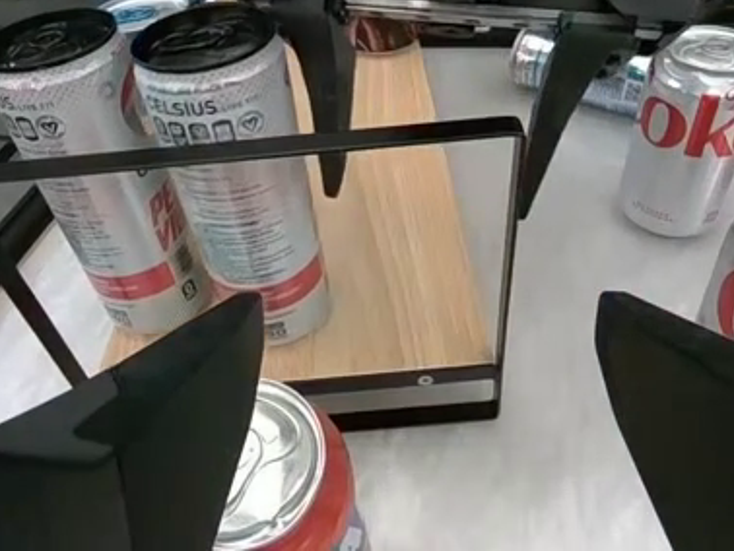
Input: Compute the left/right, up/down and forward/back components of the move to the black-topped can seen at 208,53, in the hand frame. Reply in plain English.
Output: The move is 2.6 inches left, 1.3 inches up and 5.0 inches forward.
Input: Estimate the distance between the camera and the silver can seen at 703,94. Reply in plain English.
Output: Depth: 13.2 inches.
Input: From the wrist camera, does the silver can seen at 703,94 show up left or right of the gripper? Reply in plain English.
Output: Right, that's it.
